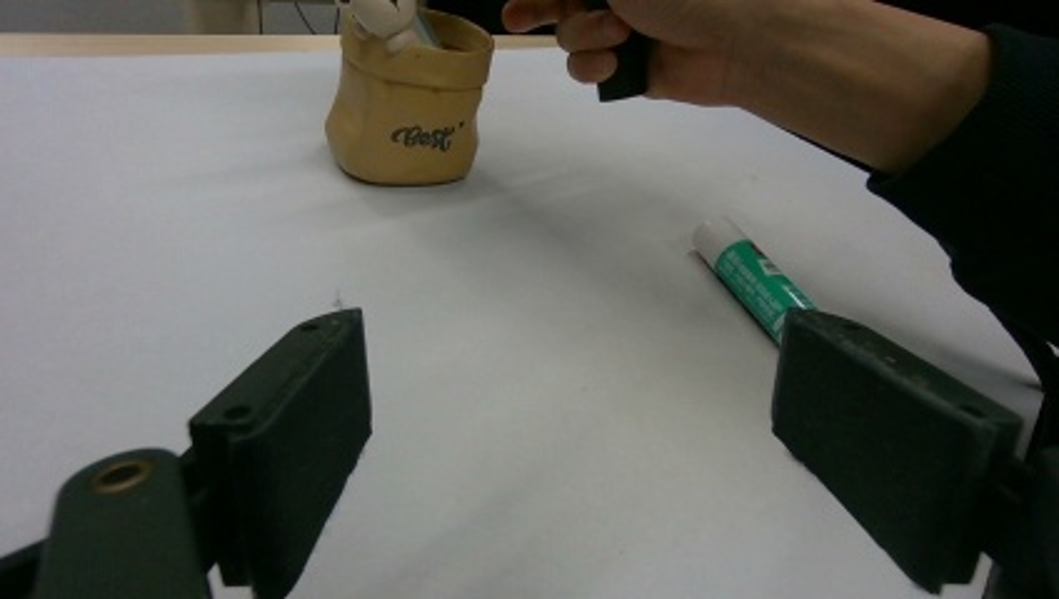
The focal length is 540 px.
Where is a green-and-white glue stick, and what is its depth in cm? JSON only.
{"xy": [765, 293], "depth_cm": 27.1}
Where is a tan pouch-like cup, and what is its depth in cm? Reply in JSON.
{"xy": [403, 118], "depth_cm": 27.1}
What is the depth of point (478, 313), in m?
0.239
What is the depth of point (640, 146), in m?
0.433
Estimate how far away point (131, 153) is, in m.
0.266
